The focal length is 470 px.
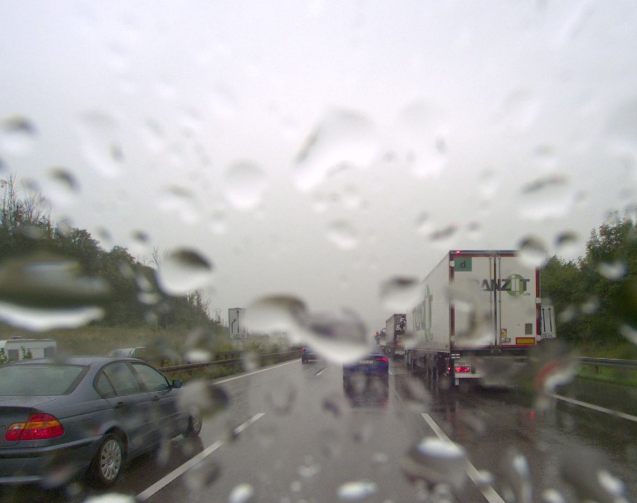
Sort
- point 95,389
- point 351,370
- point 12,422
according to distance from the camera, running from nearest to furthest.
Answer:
point 12,422
point 95,389
point 351,370

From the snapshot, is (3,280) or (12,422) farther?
(3,280)

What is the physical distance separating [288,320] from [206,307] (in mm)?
5289

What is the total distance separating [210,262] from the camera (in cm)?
3157

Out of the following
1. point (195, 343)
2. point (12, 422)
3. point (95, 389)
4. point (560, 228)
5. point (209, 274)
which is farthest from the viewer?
point (209, 274)

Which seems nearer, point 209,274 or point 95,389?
point 95,389

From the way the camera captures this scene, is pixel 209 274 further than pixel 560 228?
Yes

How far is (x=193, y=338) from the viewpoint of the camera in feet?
101

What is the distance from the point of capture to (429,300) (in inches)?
518

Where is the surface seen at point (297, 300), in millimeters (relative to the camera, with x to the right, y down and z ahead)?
(-1329, 3398, 31886)

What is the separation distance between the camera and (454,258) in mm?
13187

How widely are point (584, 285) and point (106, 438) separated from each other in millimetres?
27443

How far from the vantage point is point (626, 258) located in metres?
23.2

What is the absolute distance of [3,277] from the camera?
68.3 metres

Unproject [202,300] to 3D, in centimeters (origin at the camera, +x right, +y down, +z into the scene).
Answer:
(-741, 333, 3117)

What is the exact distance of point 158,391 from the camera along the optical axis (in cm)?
645

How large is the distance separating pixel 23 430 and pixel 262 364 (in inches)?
1085

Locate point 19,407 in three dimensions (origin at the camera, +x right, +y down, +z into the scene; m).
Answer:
(-2.55, 1.34, 4.11)

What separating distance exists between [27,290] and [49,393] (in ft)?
301

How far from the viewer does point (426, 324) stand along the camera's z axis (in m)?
13.0

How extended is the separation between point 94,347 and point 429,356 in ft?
183

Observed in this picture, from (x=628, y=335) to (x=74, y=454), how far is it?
25.4 m

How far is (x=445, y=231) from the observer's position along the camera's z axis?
13223mm
